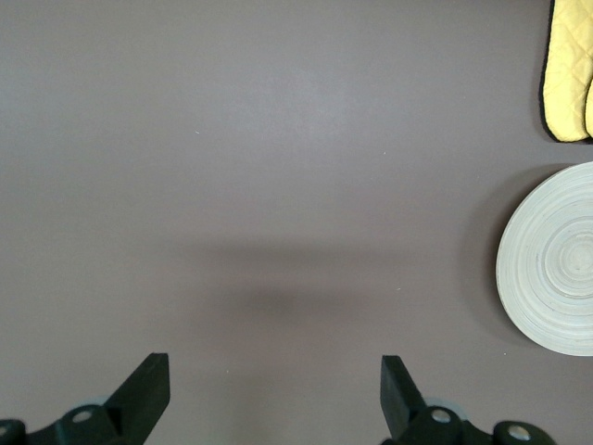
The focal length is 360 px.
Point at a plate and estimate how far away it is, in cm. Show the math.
Location: (544, 260)
Opposite edges: (544, 181), (544, 347)
Apparent size = 347 - 181 = 166 px
True size ≈ 25.5 cm
Distance = focal length × true size / apparent size = 360 × 25.5 / 166 = 55.3 cm
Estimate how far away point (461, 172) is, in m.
0.537
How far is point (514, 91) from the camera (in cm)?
51.7
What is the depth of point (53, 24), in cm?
51.3
